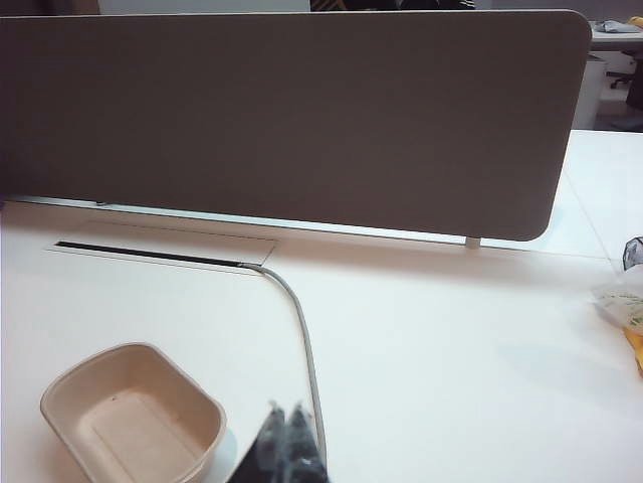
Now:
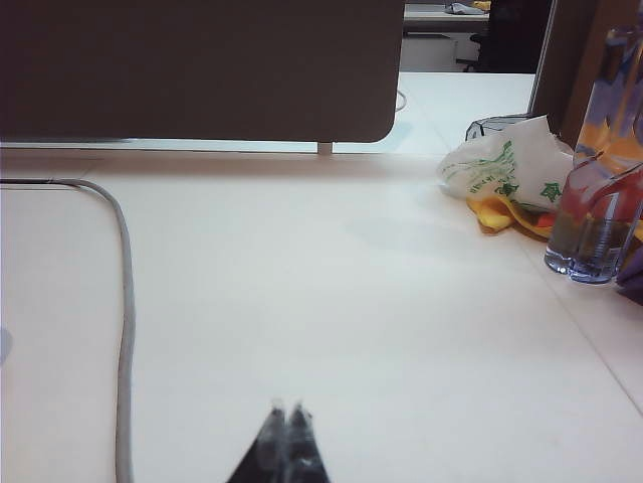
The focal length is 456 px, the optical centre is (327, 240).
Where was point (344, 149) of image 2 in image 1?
[491, 243]
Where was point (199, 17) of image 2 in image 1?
[372, 135]
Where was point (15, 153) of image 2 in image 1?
[207, 226]
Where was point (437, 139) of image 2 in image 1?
[590, 233]
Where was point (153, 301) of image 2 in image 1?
[335, 417]
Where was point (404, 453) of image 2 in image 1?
out of view
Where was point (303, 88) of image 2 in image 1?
[460, 194]
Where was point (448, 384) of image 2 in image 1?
out of view
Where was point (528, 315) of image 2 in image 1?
out of view
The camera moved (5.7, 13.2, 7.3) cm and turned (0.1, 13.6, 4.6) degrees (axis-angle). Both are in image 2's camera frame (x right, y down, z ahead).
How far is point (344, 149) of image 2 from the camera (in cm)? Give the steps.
In image 1: (491, 243)
Lens distortion: small
Without the rotation = (491, 243) rotated by (-0.1, -13.6, -4.6) degrees = (376, 235)
Parallax in y = 235 - 149 = 86 px
Pixels from centre = 235 - 240 = -5 px
Depth = (focal length × move down - pixels from centre × move ahead) / parallax = (456 × 13.2 - (-5) × 7.3) / 86 = (6019.2 - (-36.5)) / 86 = 6055.7 / 86 = 70.4 cm
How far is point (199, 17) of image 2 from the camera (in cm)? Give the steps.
In image 1: (372, 135)
Lens distortion: small
Without the rotation = (372, 135) rotated by (-0.1, -13.6, -4.6) degrees = (255, 136)
Parallax in y = 136 - 17 = 119 px
Pixels from centre = 136 - 240 = -104 px
Depth = (focal length × move down - pixels from centre × move ahead) / parallax = (456 × 13.2 - (-104) × 7.3) / 119 = (6019.2 - (-759.2)) / 119 = 6778.4 / 119 = 57.0 cm
